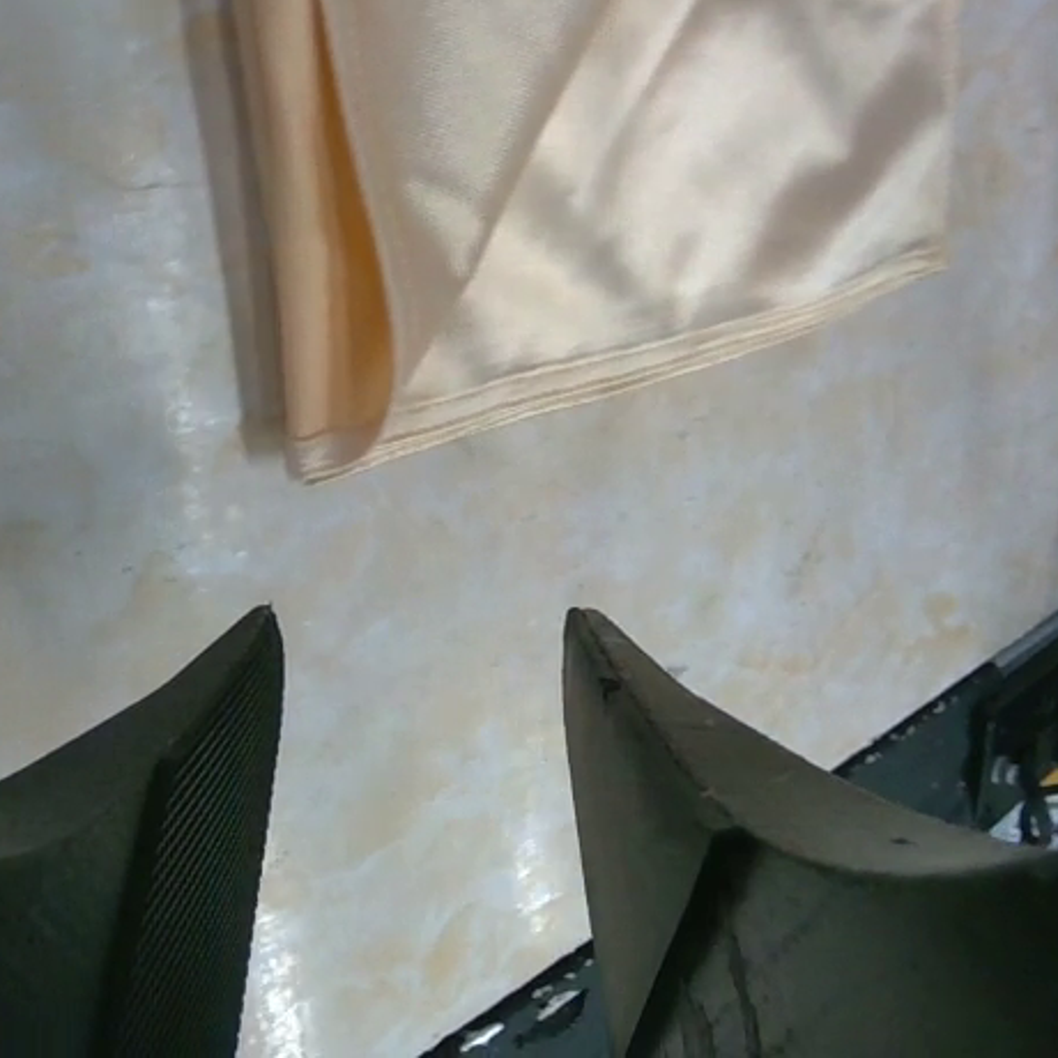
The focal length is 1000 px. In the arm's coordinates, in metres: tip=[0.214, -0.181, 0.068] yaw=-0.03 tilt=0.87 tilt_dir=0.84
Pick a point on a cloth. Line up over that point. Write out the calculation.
Cloth: at (599, 148)
Where the gripper would land: (242, 546)
Gap right in the image ≈ 0.091 m
Gap up in the image ≈ 0.080 m
Image right, in the arm's axes = (cos(yaw), sin(yaw)) = (cos(-0.03), sin(-0.03)) = (1.000, -0.030)
Image up, in the arm's axes = (-sin(yaw), cos(yaw)) = (0.030, 1.000)
Move = gap right × image right + gap up × image up = 0.091 × (1.000, -0.030) + 0.080 × (0.030, 1.000) = (0.093, 0.077) m
Target = tip + move = (0.214, -0.181) + (0.093, 0.077) = (0.307, -0.104) m
Length of the move = √(0.093² + 0.077²) = 0.121 m
Already lined up (within 0.02 m)? 0.121 ≥ 0.02, so no
